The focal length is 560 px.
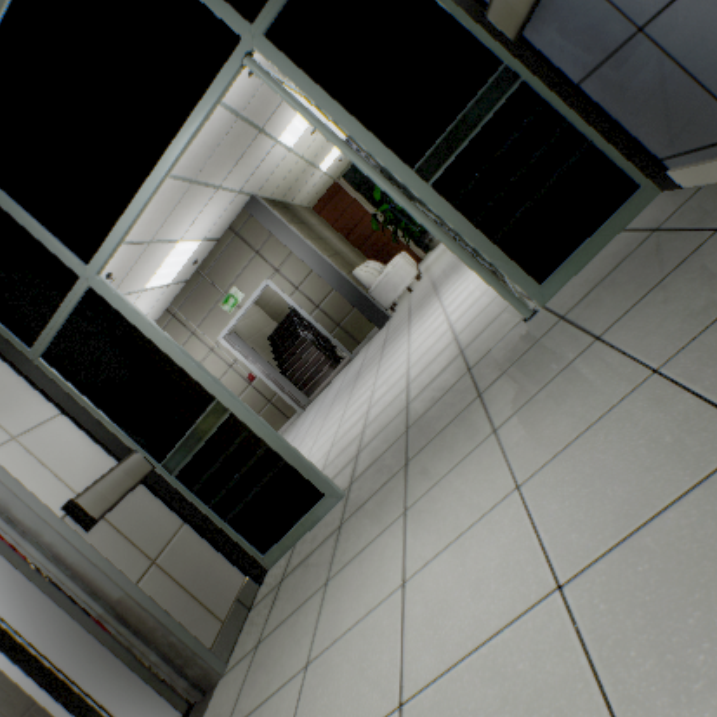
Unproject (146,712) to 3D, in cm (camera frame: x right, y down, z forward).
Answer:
(-109, 181, 270)

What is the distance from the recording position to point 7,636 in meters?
2.85

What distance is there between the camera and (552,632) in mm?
1173

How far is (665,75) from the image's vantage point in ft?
6.59

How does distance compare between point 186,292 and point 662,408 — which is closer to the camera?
point 662,408

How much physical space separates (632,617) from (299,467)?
241cm

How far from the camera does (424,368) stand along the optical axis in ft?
13.9

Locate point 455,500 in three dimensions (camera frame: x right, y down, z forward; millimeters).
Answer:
(332, 512, 2030)

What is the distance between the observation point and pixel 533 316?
298cm

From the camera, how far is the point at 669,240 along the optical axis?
7.52 ft

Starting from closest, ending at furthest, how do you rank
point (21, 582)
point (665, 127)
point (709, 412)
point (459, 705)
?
point (459, 705) → point (709, 412) → point (665, 127) → point (21, 582)

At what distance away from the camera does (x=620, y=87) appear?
2307mm

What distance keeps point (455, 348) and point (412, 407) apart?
1.86 ft

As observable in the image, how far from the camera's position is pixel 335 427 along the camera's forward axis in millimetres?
5658

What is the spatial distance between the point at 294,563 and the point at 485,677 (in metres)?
2.05

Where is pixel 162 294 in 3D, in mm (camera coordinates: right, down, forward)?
(-3509, -1125, 9485)

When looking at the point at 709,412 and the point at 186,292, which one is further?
the point at 186,292

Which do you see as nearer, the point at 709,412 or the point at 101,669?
the point at 709,412

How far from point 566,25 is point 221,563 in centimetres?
313

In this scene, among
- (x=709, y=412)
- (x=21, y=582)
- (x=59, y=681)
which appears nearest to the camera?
(x=709, y=412)

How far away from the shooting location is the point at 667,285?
200 centimetres

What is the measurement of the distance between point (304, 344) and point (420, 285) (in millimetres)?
4127

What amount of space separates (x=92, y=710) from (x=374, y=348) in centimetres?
626
